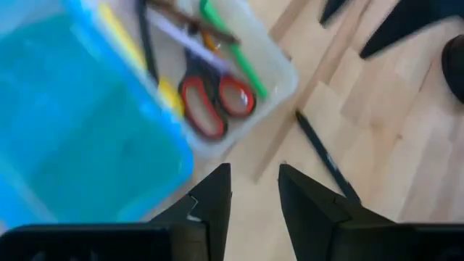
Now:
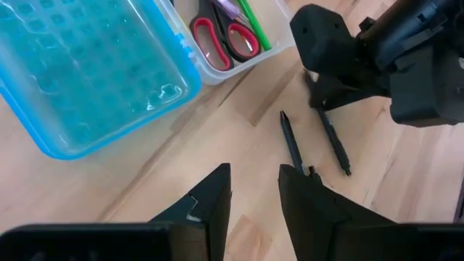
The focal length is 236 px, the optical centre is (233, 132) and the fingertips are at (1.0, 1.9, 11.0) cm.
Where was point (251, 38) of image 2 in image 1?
[246, 90]
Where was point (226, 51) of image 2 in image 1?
[220, 109]
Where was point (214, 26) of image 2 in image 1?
[204, 84]
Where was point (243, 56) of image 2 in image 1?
[238, 113]
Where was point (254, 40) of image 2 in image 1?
[249, 92]
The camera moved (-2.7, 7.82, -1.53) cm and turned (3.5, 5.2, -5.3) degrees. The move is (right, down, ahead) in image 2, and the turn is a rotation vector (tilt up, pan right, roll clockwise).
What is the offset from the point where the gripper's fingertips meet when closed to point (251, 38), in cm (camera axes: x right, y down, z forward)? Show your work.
In image 1: (246, 90)
Lens distortion: small
Without the rotation = (246, 90) rotated by (-3.5, -5.2, 5.3) degrees = (228, 105)
Shift in y = 105 - 38 = 67 px
Pixels from centre = 105 - 132 = -27 px
Depth = (focal length * move down - pixels from centre * move ahead) / shift = (236 * 7.82 - (-27) * (-1.53)) / 67 = (1845.52 - 41.31) / 67 = 1804.21 / 67 = 26.9 cm
Right of the camera = (x - centre x) * depth / focal length = (251 - 233) * 26.9 / 236 = 2.1 cm
Down from the camera = (y - centre y) * depth / focal length = (38 - 132) * 26.9 / 236 = -10.7 cm
Offset = (right, down, depth) - fingertips = (2.1, -10.7, 26.9) - (1.0, 1.9, 11.0) = (1.1, -12.6, 15.9) cm
Between the fingers? no
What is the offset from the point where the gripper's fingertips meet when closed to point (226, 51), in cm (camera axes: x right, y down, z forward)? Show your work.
In image 1: (220, 109)
Lens distortion: small
Without the rotation = (220, 109) rotated by (-3.5, -5.2, 5.3) degrees = (200, 121)
Shift in y = 121 - 51 = 70 px
Pixels from centre = 121 - 132 = -11 px
Depth = (focal length * move down - pixels from centre * move ahead) / shift = (236 * 7.82 - (-11) * (-1.53)) / 70 = (1845.52 - 16.83) / 70 = 1828.69 / 70 = 26.1 cm
Right of the camera = (x - centre x) * depth / focal length = (226 - 233) * 26.1 / 236 = -0.8 cm
Down from the camera = (y - centre y) * depth / focal length = (51 - 132) * 26.1 / 236 = -9.0 cm
Offset = (right, down, depth) - fingertips = (-0.8, -9.0, 26.1) - (1.0, 1.9, 11.0) = (-1.8, -10.9, 15.1) cm
Between the fingers? no
